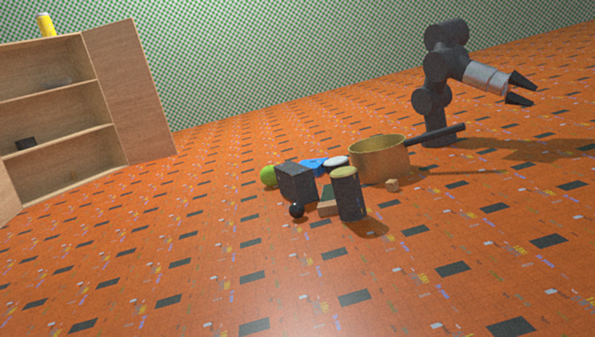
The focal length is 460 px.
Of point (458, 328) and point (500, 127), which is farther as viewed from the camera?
point (500, 127)

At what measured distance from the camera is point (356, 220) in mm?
1059

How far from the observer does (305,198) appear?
125.8cm

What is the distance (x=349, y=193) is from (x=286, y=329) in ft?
1.286

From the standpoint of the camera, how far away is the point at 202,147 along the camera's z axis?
8.309 ft

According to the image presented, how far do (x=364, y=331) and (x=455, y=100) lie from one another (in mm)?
1620

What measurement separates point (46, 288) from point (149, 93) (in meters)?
1.468

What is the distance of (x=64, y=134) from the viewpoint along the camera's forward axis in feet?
8.159

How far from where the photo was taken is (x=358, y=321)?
0.709 metres

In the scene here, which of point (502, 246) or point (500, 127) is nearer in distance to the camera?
point (502, 246)

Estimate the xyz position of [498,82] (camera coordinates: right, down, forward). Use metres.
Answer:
(0.528, -0.226, 1.196)

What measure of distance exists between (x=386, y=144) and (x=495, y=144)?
1.034ft

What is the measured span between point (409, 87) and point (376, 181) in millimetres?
1610

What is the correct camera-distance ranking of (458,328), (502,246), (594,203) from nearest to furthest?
(458,328), (502,246), (594,203)

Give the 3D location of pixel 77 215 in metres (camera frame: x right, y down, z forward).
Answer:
(-0.859, 0.185, 1.778)

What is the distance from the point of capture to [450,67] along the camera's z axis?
1258 mm

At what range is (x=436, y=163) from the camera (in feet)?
4.323

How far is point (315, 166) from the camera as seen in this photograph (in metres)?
1.485

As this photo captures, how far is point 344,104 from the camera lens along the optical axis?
107.03 inches

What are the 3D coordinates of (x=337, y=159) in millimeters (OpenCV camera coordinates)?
(132, -29, 1483)

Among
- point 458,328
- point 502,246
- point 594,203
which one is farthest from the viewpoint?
point 594,203

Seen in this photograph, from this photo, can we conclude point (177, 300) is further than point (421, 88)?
No

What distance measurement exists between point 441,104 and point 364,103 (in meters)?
1.162
